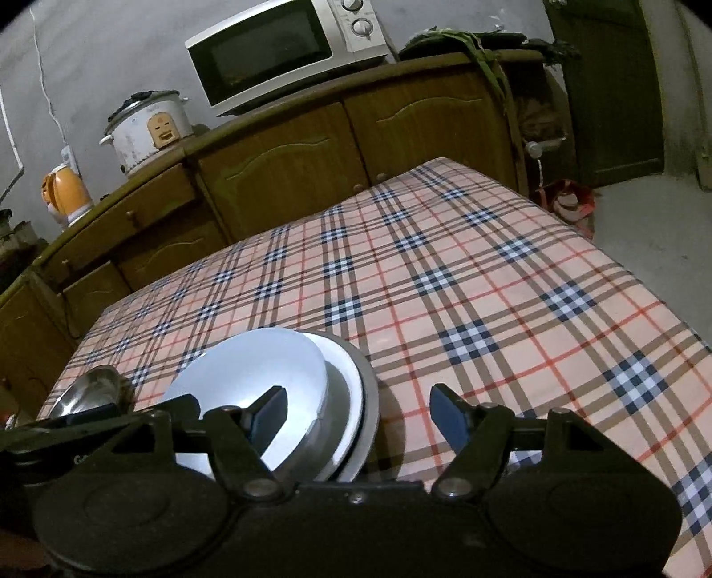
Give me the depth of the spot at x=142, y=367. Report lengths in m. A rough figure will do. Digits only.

0.39

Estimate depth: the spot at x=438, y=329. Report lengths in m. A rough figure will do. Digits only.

0.28

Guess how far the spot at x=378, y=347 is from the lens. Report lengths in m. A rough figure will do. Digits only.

0.29

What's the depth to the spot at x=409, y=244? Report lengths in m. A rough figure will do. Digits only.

0.42

